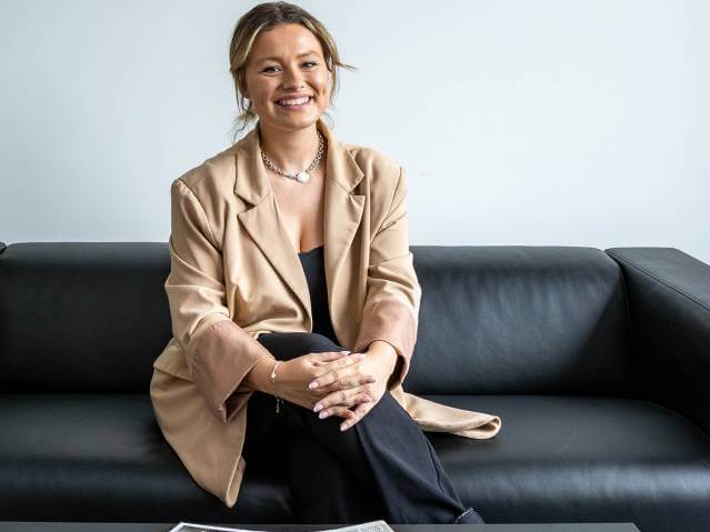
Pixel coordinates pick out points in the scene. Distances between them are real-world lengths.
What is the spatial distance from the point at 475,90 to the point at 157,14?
0.85 m

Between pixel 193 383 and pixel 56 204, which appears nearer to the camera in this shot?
pixel 193 383

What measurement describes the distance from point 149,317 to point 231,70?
2.08 ft

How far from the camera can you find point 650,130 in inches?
113

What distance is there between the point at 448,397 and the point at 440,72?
89cm

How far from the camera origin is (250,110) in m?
2.20

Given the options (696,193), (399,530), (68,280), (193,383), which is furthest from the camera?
(696,193)

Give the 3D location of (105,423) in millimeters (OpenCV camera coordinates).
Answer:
(-499, 315, 2148)

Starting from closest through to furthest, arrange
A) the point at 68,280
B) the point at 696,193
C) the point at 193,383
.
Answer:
the point at 193,383 < the point at 68,280 < the point at 696,193

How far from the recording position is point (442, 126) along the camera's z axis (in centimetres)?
285

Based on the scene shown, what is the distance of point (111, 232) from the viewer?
2.84 meters

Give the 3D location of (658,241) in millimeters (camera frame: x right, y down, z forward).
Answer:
(815, -66, 2938)

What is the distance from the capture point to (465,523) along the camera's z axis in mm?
1680

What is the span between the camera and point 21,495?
75.4 inches

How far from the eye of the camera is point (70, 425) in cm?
212

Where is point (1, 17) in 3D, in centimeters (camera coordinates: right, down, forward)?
(-90, -64, 273)

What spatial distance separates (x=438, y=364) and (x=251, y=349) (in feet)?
2.08

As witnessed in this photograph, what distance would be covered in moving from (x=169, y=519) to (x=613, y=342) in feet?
3.68

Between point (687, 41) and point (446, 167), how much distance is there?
0.71m

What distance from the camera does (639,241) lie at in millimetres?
2936

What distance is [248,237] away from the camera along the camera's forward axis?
2123 millimetres

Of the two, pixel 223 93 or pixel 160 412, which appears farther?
pixel 223 93

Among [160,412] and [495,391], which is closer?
[160,412]
